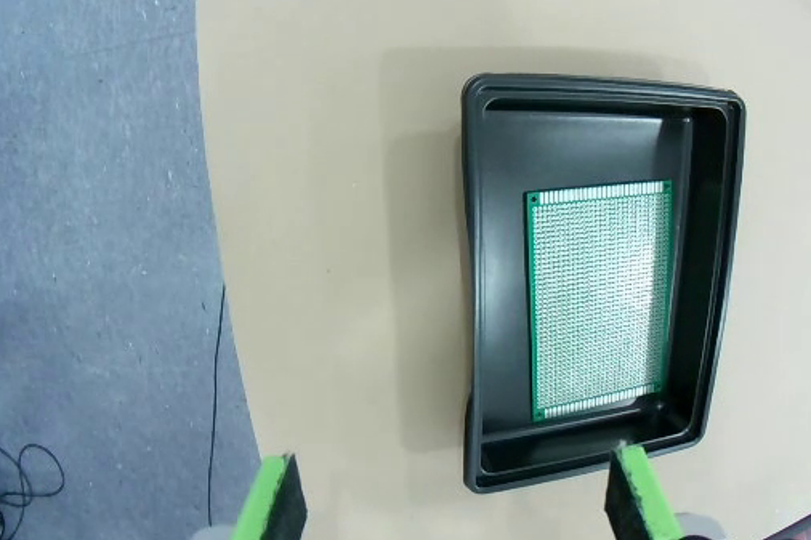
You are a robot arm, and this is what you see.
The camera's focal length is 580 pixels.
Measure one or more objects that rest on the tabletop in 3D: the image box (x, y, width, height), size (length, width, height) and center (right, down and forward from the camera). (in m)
1. black plastic tray: [462, 74, 283, 418]; [0.188, 0.139, 0.034]; [0.090, 0.008, 0.258] m

